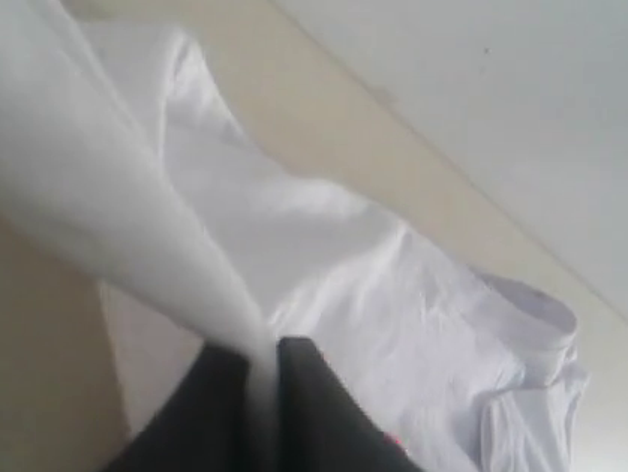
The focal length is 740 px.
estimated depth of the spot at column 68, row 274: 0.216 m
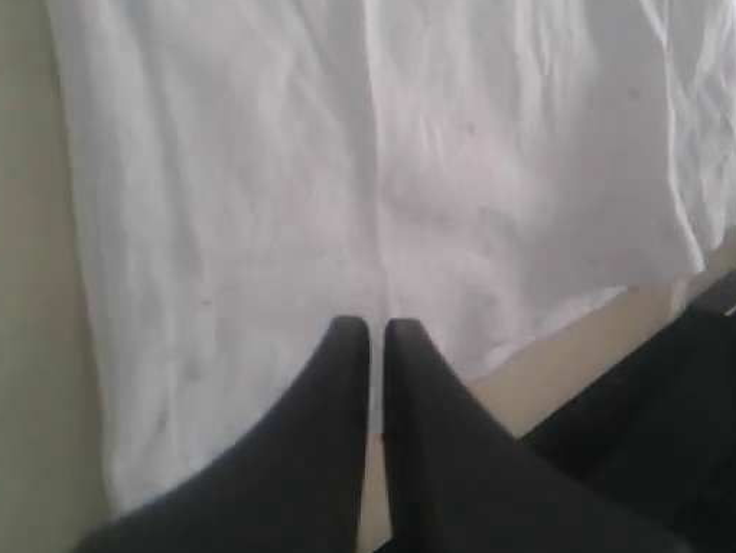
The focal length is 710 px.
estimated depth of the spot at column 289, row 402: 0.088 m
